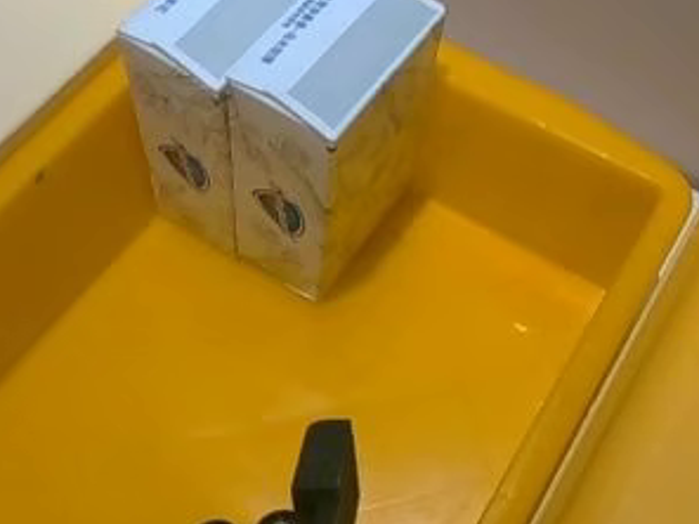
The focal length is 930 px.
What's the straight distance from the spot at <322, 312> over to the spot at <667, 440>? [cm] A rough figure will do. -> roughly 13 cm
Estimate the distance from the camera to the spot at <381, 390>. [cm] A rough figure will do. -> roughly 32 cm
How far is the spot at <662, 105> from where the picture was taken? [cm] A rough figure will do. -> roughly 34 cm
distance camera the spot at <667, 440>
[cm] A rough figure will do. -> roughly 31 cm
Compute the norm of the vector from the spot at <636, 204> to the spot at <381, 390>. [cm] A rough figure will do. -> roughly 11 cm
How far from the spot at <662, 105> is the spot at <430, 230>? [cm] A rough figure will do. -> roughly 10 cm
Depth reading at the spot at <636, 204>? [cm] A rough figure will do. -> roughly 29 cm
